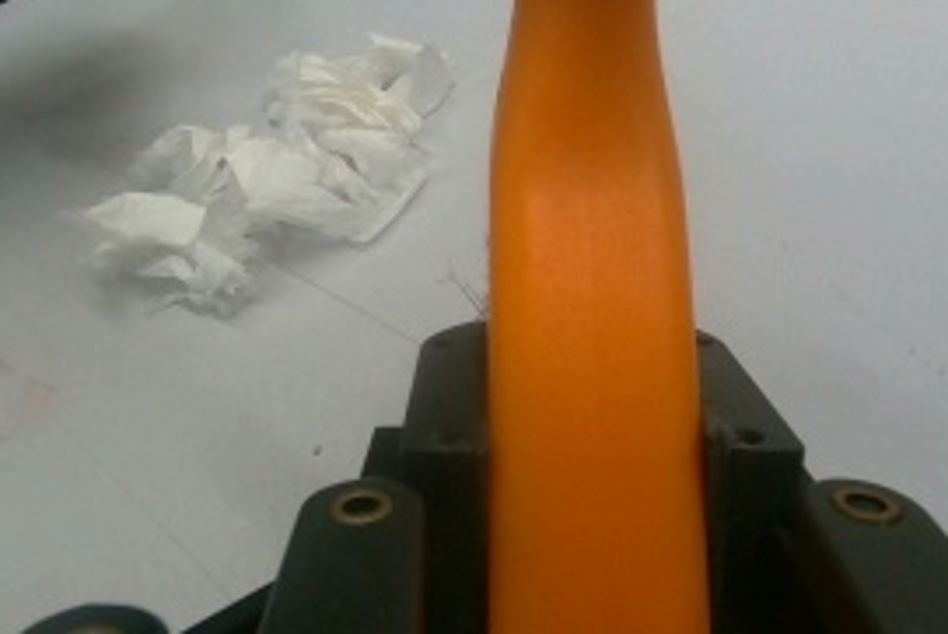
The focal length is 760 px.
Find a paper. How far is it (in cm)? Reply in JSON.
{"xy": [323, 176], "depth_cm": 28.8}
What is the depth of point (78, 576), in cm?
21.3
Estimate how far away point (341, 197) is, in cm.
28.9
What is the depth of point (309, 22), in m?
0.421
